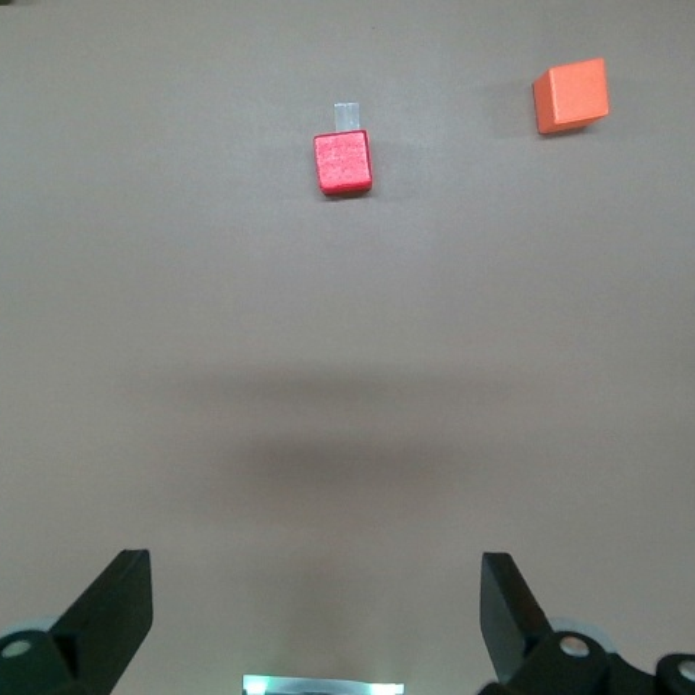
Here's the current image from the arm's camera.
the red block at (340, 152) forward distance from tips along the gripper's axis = 0.382 meters
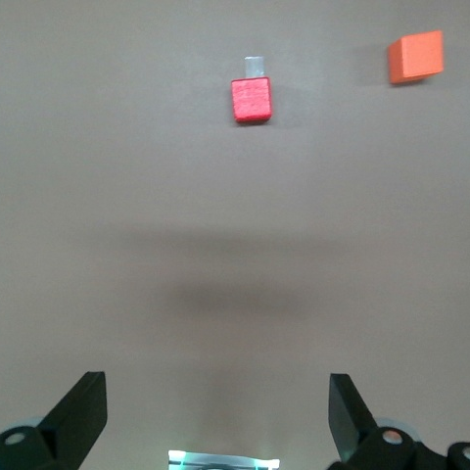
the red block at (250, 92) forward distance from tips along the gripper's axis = 0.355 meters
